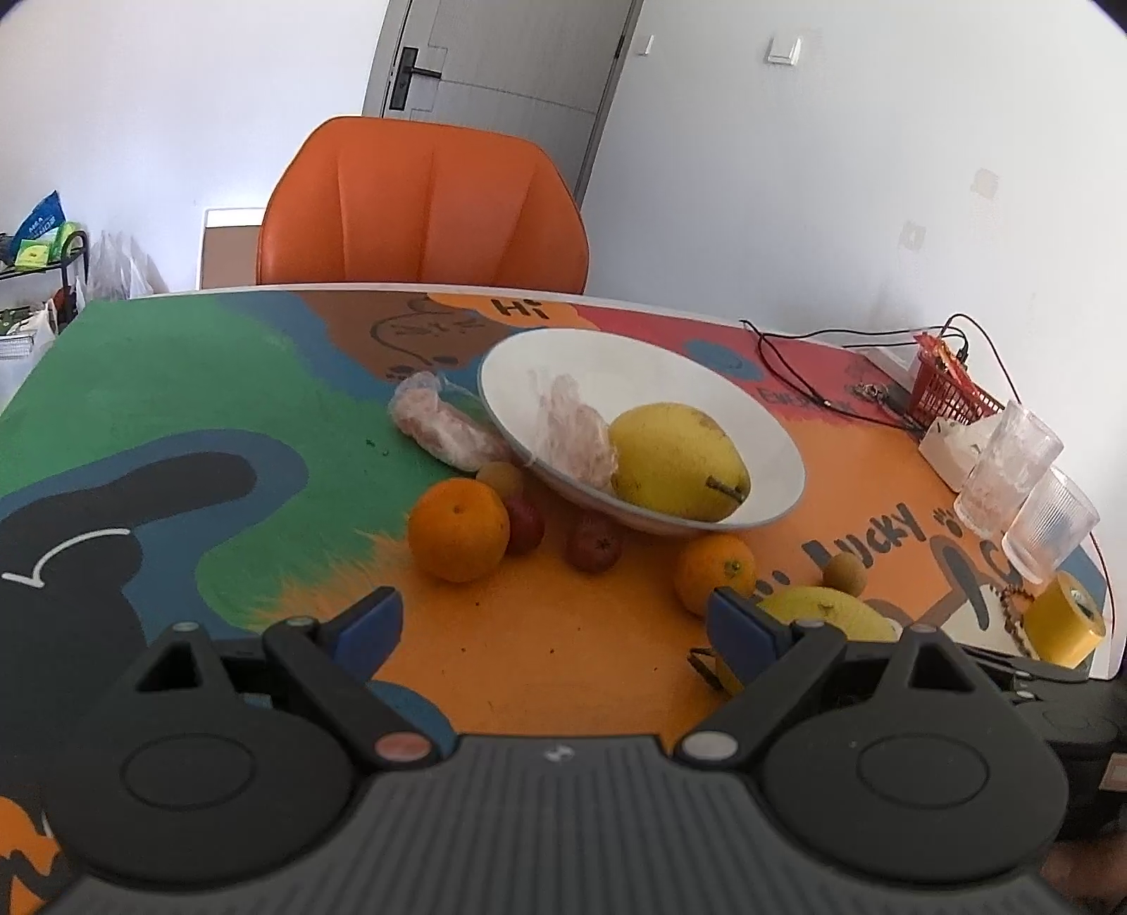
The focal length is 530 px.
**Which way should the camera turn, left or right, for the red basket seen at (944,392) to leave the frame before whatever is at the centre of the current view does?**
left

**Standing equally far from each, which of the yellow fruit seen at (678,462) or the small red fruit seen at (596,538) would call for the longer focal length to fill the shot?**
the small red fruit

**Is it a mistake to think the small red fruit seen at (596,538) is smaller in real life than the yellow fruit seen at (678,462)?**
no

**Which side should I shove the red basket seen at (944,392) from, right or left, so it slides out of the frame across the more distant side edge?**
right

